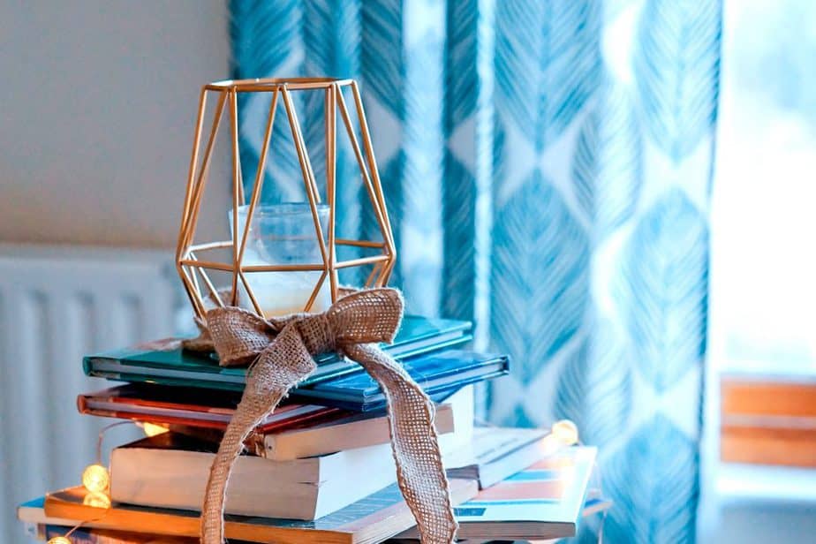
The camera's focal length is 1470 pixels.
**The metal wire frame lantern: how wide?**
approximately 17 cm

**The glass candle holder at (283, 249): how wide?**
approximately 8 cm

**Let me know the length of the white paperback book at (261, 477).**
approximately 26 cm

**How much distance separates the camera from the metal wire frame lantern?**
approximately 108 cm

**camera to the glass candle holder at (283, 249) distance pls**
approximately 110 cm

